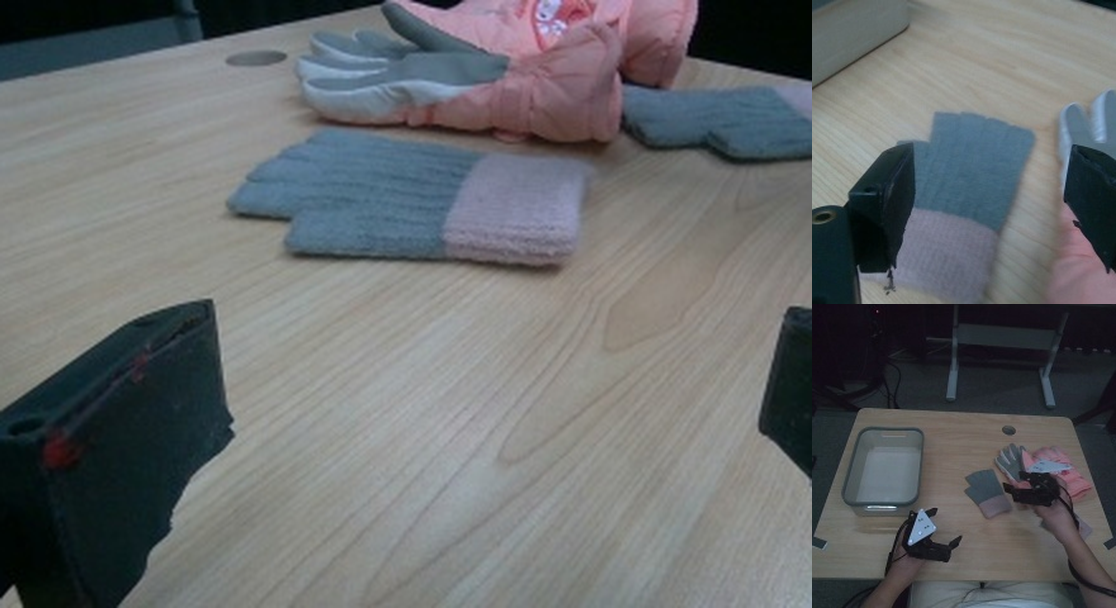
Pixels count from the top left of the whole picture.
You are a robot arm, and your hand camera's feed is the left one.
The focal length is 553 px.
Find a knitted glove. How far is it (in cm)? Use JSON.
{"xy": [412, 198], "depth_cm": 24.4}
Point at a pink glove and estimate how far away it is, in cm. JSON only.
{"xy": [513, 77], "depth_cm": 30.3}
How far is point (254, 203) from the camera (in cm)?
24.9
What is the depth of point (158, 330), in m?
0.077
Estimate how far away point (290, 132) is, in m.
0.331
